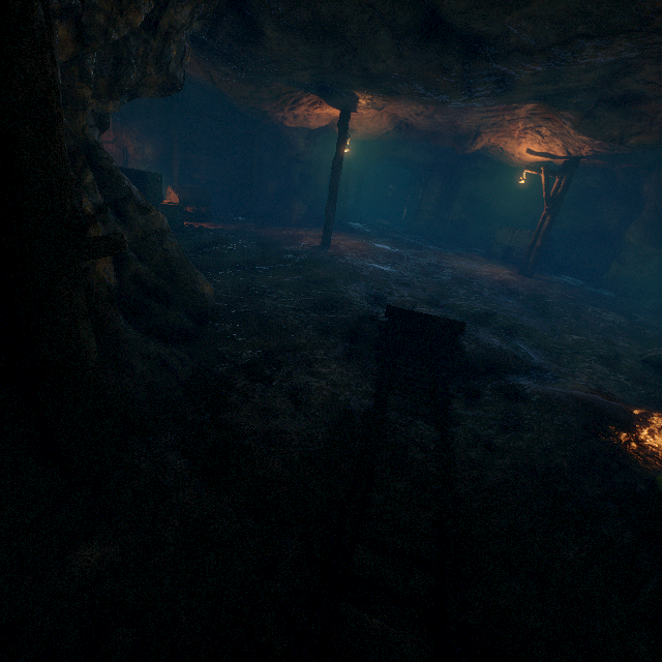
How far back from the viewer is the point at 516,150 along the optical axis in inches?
535

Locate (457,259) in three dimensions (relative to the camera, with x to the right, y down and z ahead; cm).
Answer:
(596, -338, 1558)

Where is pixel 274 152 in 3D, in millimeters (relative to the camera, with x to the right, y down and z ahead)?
(-2999, -9493, 17609)

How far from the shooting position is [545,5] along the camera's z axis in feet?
14.3

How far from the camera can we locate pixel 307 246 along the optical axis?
506 inches

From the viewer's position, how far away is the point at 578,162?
1264 cm

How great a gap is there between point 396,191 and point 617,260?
20155mm

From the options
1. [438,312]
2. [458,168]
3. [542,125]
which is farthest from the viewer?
[458,168]

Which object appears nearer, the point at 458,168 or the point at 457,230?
the point at 458,168

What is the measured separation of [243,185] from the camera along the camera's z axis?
53.7 ft

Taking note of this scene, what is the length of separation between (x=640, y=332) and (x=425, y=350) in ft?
25.9

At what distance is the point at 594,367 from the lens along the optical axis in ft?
20.4

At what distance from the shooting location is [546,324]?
331 inches

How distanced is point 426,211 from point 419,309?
55.8 ft

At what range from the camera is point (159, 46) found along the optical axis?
201 inches

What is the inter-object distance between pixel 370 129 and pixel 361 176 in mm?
11376

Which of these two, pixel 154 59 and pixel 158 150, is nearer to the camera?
pixel 154 59

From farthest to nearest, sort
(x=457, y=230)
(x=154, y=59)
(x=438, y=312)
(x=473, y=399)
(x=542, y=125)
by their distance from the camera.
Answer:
(x=457, y=230) > (x=542, y=125) > (x=438, y=312) > (x=154, y=59) > (x=473, y=399)

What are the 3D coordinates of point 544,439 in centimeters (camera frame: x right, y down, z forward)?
(242, 122, 375)

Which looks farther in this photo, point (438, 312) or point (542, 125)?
point (542, 125)

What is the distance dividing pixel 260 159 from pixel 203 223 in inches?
254

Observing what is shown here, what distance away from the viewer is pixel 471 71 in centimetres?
643

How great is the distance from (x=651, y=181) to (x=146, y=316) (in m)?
18.6
